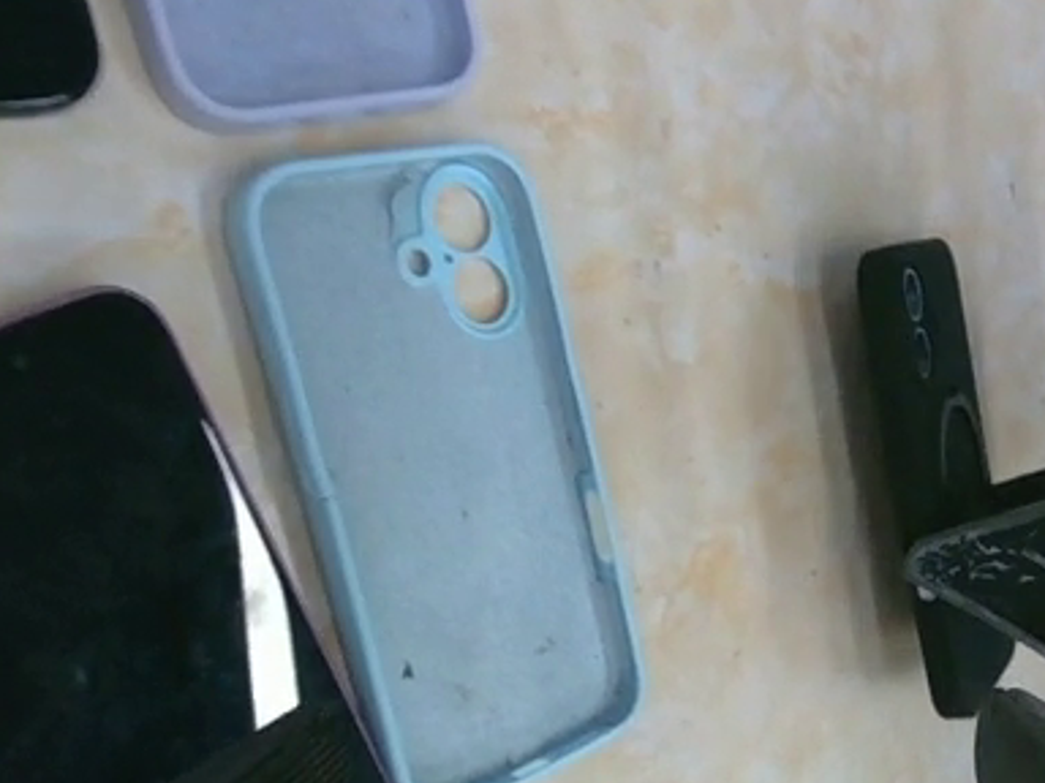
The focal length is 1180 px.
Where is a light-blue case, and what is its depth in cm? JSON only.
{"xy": [431, 406], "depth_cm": 27.9}
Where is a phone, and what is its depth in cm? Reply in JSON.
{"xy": [14, 485], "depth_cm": 21.3}
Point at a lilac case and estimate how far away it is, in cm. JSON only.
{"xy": [303, 23], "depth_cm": 25.3}
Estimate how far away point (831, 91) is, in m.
0.378
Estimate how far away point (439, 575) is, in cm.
28.1
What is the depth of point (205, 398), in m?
0.246
